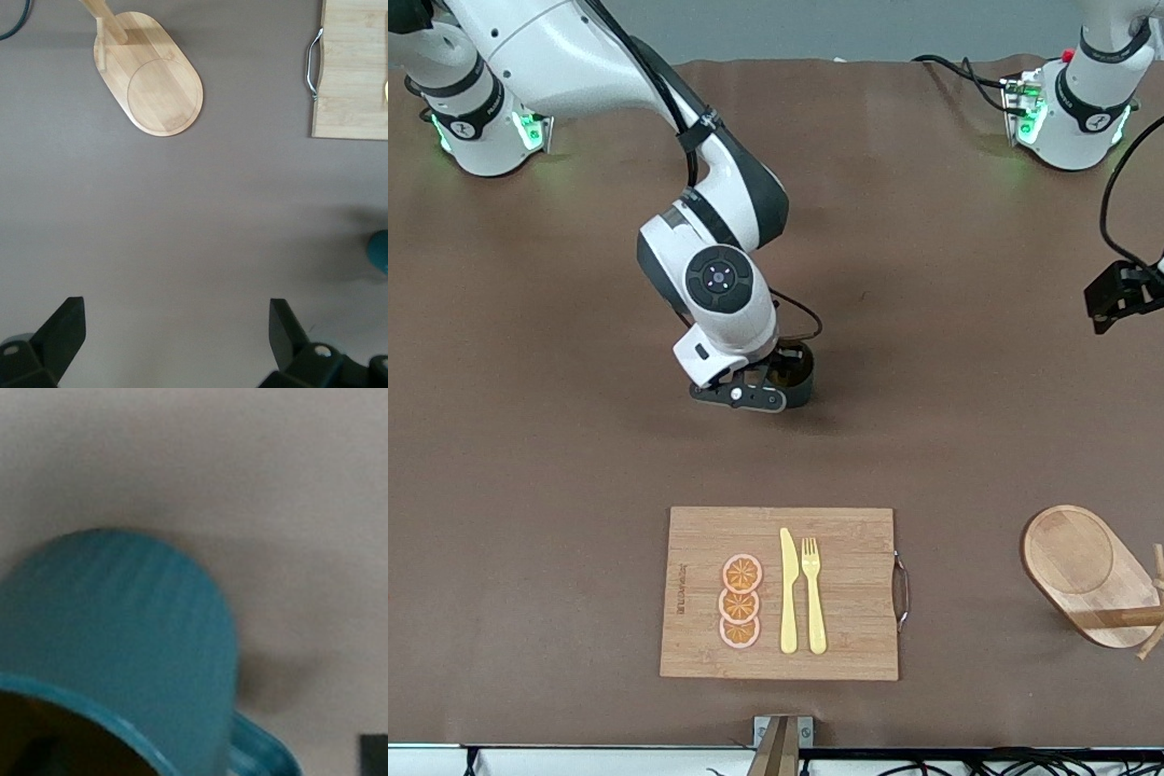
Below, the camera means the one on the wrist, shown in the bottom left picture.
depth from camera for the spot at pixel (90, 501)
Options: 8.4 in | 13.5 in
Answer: 8.4 in
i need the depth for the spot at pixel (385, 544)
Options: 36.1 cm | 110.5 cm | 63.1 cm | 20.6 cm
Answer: 20.6 cm
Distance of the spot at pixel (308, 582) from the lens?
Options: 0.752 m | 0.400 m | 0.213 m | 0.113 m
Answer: 0.213 m
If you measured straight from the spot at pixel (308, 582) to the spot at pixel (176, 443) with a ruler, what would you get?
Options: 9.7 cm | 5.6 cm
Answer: 5.6 cm
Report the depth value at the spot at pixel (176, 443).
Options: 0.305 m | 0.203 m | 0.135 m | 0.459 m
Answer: 0.203 m
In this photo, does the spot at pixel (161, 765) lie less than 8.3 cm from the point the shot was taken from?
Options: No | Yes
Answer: No
